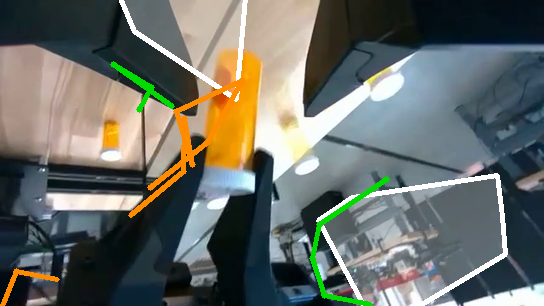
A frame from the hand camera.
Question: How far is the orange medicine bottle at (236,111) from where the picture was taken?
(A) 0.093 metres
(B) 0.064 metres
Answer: A

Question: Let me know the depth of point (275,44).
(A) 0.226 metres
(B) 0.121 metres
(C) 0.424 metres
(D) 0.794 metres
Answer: A

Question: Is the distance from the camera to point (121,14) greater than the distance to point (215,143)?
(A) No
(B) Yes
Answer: A

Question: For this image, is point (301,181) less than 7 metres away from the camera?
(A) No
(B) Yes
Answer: B

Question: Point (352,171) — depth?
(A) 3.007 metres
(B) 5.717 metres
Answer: A

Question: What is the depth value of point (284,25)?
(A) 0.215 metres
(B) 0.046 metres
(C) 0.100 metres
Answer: A

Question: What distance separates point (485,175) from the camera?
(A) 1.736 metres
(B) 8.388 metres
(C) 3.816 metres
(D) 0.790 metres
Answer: C

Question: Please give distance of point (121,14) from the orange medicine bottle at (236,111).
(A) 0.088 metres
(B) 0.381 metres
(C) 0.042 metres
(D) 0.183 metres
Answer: C

